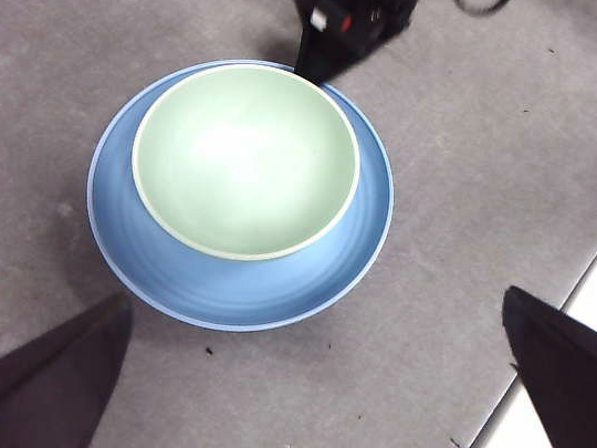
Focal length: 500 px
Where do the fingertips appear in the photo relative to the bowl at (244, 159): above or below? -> Below.
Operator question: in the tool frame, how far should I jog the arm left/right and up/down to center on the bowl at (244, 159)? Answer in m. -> Left 0.052 m; down 0.034 m.
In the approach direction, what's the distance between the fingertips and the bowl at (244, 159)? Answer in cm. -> 22.1 cm.
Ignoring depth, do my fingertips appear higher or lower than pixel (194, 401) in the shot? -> Higher.
